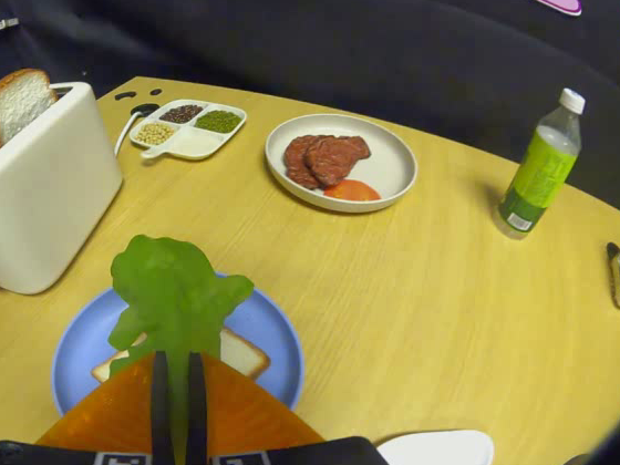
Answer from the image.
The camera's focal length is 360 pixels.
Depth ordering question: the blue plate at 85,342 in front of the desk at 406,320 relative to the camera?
yep
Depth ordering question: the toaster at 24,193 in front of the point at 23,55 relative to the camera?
yep
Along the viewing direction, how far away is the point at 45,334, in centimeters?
26.1 centimeters.
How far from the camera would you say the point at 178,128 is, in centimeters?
50.0 centimeters.
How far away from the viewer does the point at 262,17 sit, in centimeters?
That's 54.7 centimeters.
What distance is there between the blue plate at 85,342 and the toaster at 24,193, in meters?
Roughly 0.160 meters.
